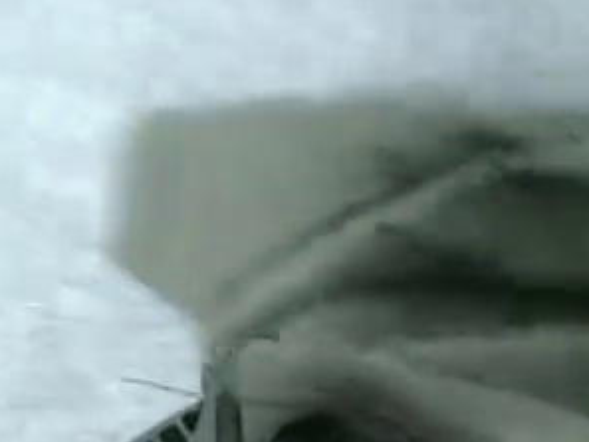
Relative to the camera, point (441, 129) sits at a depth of 334 mm.
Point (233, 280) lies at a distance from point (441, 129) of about 97 mm.
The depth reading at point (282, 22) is 363 mm.
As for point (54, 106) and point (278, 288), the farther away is point (54, 106).
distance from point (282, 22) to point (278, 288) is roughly 113 mm
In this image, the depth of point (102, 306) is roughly 350 mm.
